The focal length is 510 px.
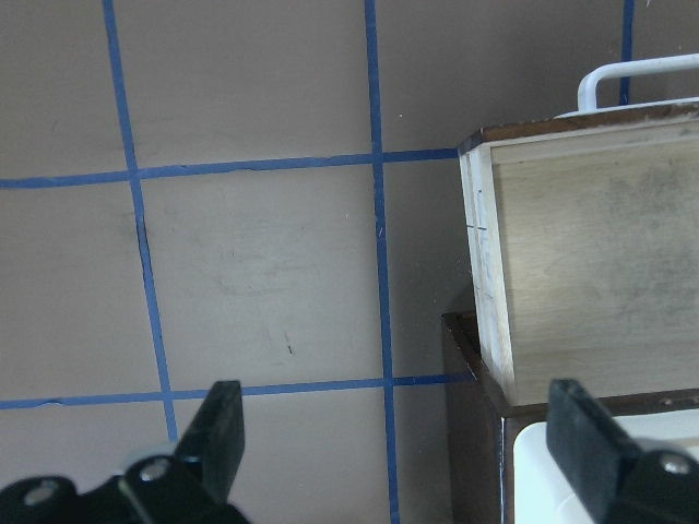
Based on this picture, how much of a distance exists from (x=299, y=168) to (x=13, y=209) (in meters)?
0.288

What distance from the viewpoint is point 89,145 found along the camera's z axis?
49.4cm

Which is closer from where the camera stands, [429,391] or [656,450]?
[656,450]

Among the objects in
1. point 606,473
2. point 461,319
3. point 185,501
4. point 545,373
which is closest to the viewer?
point 185,501

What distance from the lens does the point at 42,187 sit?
502 mm

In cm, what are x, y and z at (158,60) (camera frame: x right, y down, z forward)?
(-18.7, -18.8, 47.9)

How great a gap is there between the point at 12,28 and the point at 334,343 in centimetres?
42.9

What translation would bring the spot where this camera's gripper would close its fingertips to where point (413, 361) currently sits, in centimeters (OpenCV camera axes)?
(4.7, 6.9, 38.3)

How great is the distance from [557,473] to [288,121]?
372 mm

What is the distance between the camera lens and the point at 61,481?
9.7 centimetres

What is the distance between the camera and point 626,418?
317 mm

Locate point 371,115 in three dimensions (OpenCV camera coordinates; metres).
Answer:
(0.013, -0.140, 0.491)

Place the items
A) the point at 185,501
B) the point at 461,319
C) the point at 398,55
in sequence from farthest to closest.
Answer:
the point at 461,319 > the point at 398,55 > the point at 185,501

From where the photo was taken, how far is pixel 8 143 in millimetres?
493

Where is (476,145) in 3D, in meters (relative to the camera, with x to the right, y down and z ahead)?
(0.079, -0.076, 0.339)

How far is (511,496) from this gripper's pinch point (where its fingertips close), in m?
0.230

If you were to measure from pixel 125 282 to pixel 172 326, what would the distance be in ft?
0.215

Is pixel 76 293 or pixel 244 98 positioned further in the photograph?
pixel 76 293

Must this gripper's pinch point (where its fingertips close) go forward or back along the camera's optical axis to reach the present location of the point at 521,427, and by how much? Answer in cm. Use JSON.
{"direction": "forward", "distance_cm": 16.5}

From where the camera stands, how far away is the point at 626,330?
40.5 centimetres

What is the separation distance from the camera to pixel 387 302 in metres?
0.529

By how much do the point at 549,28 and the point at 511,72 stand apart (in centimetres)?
5.2

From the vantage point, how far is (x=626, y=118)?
0.325 meters

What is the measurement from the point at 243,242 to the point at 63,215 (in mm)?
179

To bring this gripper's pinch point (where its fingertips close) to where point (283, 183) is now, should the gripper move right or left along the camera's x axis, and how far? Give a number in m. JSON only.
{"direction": "left", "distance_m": 0.085}

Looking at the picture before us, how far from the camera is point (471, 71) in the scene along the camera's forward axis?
48.4cm

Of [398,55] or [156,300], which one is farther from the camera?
[156,300]
